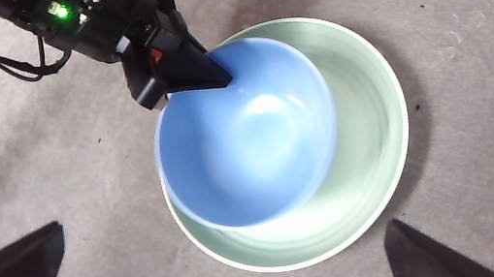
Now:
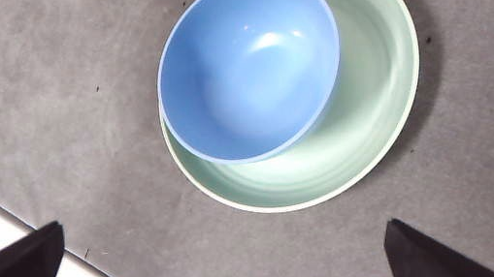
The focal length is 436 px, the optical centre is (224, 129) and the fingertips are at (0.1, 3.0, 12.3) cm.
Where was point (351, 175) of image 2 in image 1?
[345, 237]
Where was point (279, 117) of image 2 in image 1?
[276, 183]
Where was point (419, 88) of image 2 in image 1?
[409, 153]
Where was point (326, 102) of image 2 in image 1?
[320, 169]
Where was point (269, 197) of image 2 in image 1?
[264, 255]
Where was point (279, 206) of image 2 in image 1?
[273, 266]
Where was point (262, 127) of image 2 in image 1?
[261, 191]
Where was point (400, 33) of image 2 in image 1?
[391, 100]
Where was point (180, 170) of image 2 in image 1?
[177, 225]
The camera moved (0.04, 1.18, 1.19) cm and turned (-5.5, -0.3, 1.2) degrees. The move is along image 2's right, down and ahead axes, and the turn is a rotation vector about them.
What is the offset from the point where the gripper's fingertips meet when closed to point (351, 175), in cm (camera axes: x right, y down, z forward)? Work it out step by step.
In image 1: (345, 237)
Lens distortion: small
Corrected for the turn = (345, 237) rotated by (5.5, 0.3, -1.2) degrees = (347, 191)
Parallax in y = 191 − 175 = 16 px
Pixels from centre = 191 − 129 = 62 px
Depth = (focal length × move down − pixels from centre × move ahead) ÷ parallax = (436 × 1.18 − 62 × 1.19) ÷ 16 = (514.48 − 73.78) ÷ 16 = 440.7 ÷ 16 = 27.5 cm
Right of the camera = (x − centre x) × depth ÷ focal length = (351 − 224) × 27.5 ÷ 436 = 8.0 cm
Down from the camera = (y − centre y) × depth ÷ focal length = (175 − 129) × 27.5 ÷ 436 = 2.9 cm
From the fingertips = (right, down, depth) − fingertips = (8.0, 2.9, 27.5) − (0.1, 3.0, 12.3) = (7.9, -0.1, 15.2) cm
Between the fingers? no
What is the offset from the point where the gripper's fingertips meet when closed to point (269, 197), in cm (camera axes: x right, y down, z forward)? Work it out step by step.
In image 1: (264, 255)
Lens distortion: small
Corrected for the turn = (264, 255) rotated by (5.5, 0.3, -1.2) degrees = (268, 210)
Parallax in y = 210 − 197 = 13 px
Pixels from centre = 210 − 129 = 81 px
Depth = (focal length × move down − pixels from centre × move ahead) ÷ parallax = (436 × 1.18 − 81 × 1.19) ÷ 13 = (514.48 − 96.39) ÷ 13 = 418.09 ÷ 13 = 32.2 cm
Right of the camera = (x − centre x) × depth ÷ focal length = (269 − 224) × 32.2 ÷ 436 = 3.3 cm
Down from the camera = (y − centre y) × depth ÷ focal length = (197 − 129) × 32.2 ÷ 436 = 5.0 cm
From the fingertips = (right, down, depth) − fingertips = (3.3, 5.0, 32.2) − (0.1, 3.0, 12.3) = (3.2, 2.0, 19.9) cm
Between the fingers? no
